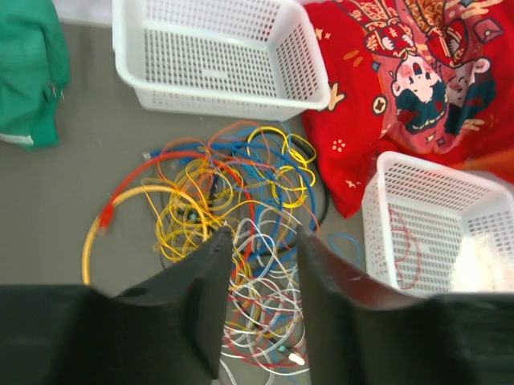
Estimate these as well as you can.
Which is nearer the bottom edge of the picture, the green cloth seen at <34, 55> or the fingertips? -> The fingertips
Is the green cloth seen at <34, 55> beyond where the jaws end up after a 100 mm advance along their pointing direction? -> Yes
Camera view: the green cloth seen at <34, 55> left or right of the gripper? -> Left
